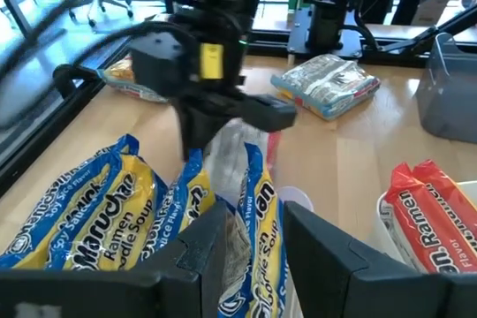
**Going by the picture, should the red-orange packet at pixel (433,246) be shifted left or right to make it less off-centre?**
left

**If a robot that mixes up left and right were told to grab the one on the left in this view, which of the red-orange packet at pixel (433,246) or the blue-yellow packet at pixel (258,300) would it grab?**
the red-orange packet

